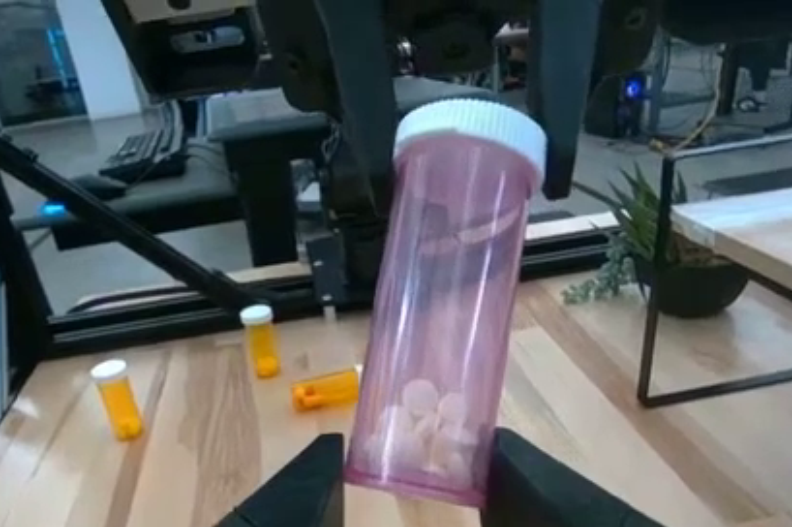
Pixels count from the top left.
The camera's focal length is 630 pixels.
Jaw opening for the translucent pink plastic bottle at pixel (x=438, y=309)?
2.3 cm

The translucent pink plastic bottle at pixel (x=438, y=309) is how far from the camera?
10.2 cm

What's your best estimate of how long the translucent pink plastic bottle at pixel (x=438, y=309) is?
6.5 cm

